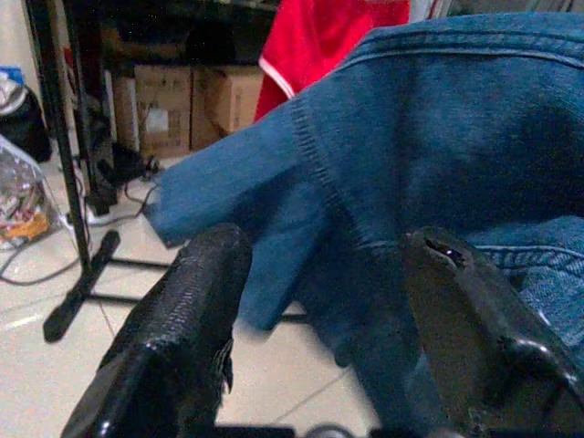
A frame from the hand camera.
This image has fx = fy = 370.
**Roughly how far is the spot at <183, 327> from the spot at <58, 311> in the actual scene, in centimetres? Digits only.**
97.5

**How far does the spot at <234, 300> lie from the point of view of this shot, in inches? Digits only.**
3.2

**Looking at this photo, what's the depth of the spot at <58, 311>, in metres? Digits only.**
0.855

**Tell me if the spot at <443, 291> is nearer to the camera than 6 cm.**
no

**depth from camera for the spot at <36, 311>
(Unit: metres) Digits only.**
0.867

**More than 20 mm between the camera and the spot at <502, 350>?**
yes

